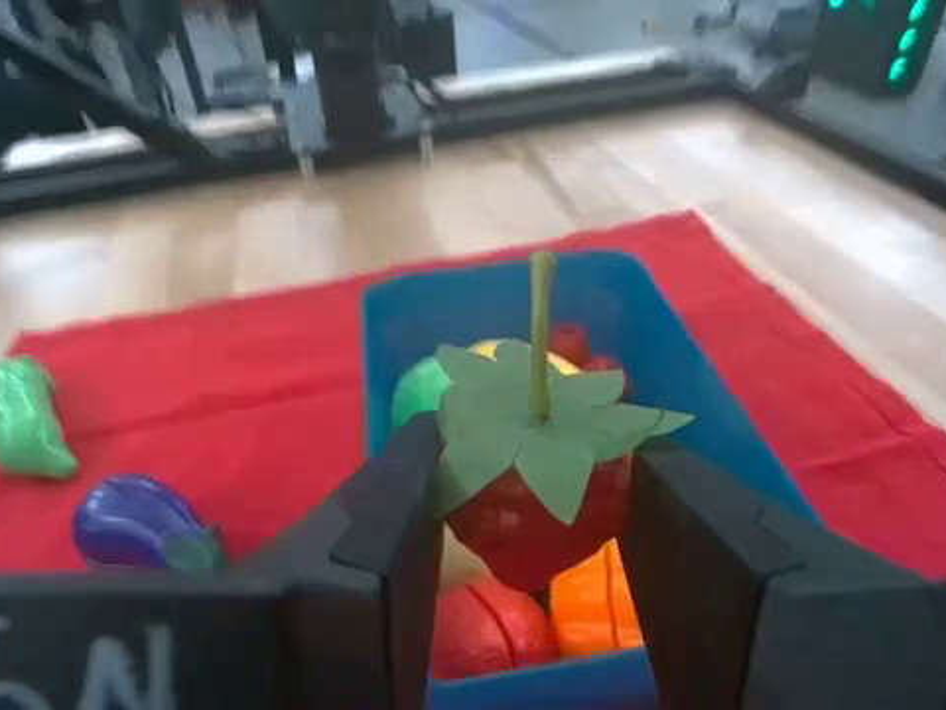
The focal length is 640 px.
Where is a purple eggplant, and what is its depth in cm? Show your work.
Pixel: (138, 529)
Opposite edges: (73, 519), (203, 525)
Apparent size = √((203 − 73)² + (525 − 519)²) = 130 px
Actual size ≈ 5.1 cm
Distance from the camera = focal length × actual size ÷ apparent size = 640 × 5.1 ÷ 130 = 25.1 cm
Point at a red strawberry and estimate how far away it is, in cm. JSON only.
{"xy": [568, 336], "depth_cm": 30.1}
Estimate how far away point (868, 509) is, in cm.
25.6
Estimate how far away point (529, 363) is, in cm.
10.5
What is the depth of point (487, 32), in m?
3.928
